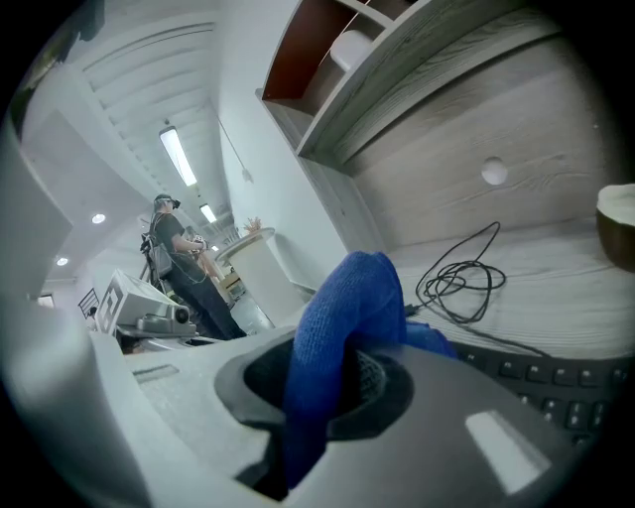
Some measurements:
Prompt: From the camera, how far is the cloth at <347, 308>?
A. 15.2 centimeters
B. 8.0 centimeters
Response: B

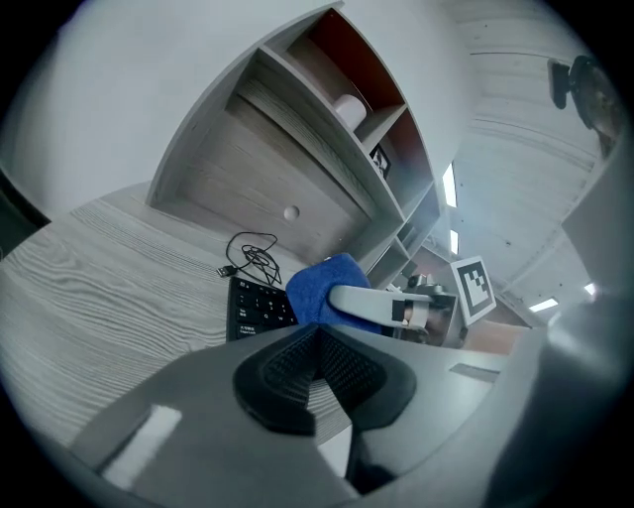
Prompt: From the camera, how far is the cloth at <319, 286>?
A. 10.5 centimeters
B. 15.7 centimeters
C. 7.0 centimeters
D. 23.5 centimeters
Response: B

